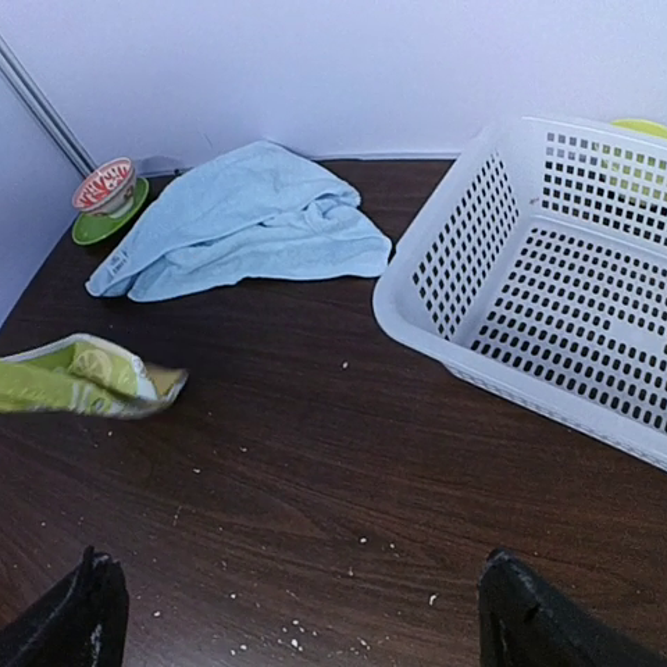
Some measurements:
Exercise: find the lateral displacement from the fingertips to the green towel at [82, 364]. (Unit: mm) A rough figure will do. Spell it out.

One hundred seventy-five millimetres left.

Robot, how far forward along the gripper's axis is the green towel at [82, 364] from your fingertips in mm? A rough figure will do. Spell it out.

Two hundred fifty-eight millimetres.

